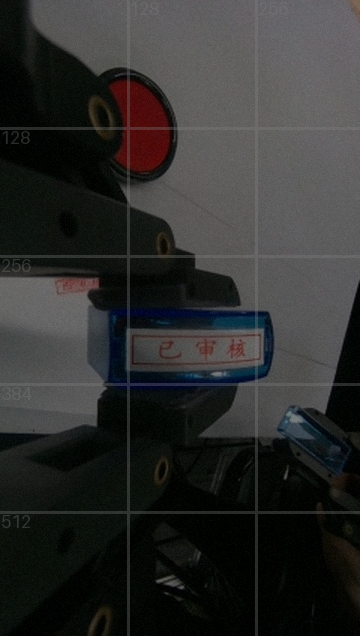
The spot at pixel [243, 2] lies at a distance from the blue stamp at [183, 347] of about 13 inches.
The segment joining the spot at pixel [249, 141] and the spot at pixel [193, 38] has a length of 4 inches.
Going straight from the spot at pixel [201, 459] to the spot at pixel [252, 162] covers 44 inches.
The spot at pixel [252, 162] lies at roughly 12 inches from the camera.
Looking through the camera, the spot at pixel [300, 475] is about 9 inches away.
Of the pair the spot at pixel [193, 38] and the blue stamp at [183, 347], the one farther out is the spot at pixel [193, 38].
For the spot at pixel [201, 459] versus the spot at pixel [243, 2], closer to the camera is the spot at pixel [243, 2].
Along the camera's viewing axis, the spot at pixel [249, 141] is 12 inches out.
